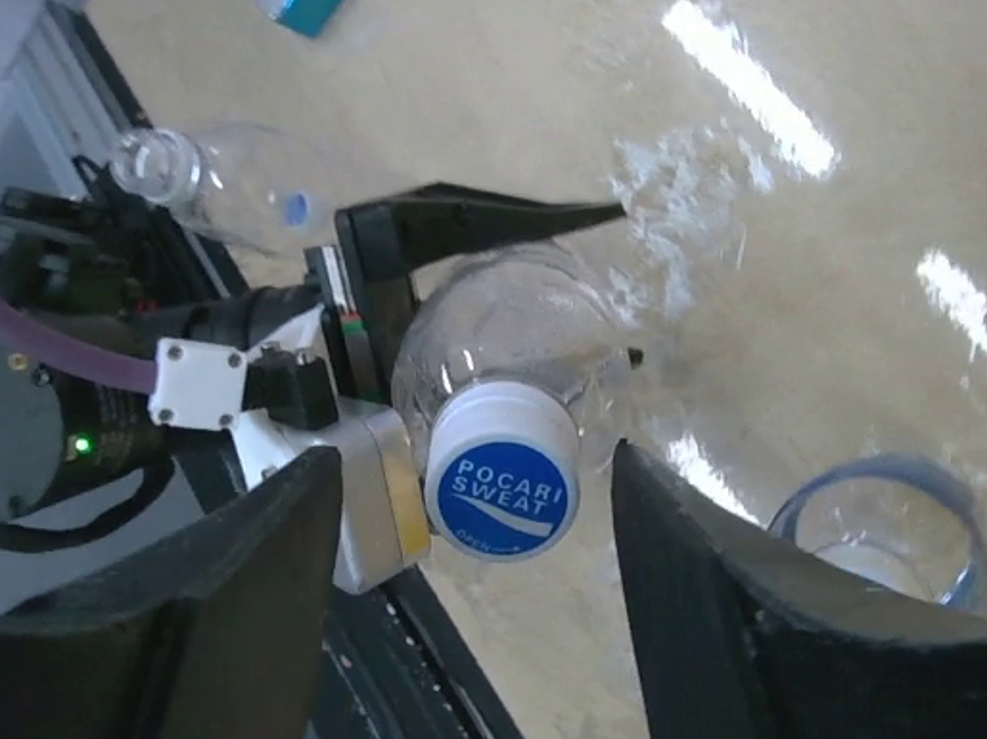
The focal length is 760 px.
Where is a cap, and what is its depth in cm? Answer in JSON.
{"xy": [503, 441], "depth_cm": 14.0}
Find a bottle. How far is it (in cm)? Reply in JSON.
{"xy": [512, 364], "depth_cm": 17.8}
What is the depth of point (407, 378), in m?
0.19
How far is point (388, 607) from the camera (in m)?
0.50
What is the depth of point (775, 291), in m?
0.38
